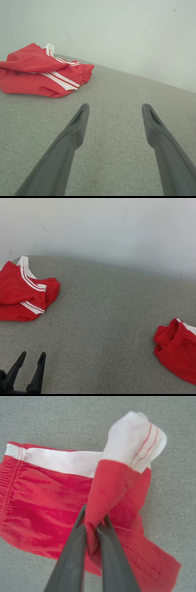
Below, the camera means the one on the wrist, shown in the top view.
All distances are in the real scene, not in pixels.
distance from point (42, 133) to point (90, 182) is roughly ten centimetres
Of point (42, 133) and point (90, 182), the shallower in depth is point (90, 182).
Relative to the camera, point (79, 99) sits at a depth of twenty-nine centimetres.
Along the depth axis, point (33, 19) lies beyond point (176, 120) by twenty-nine centimetres.
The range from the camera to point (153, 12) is forty-seven centimetres.
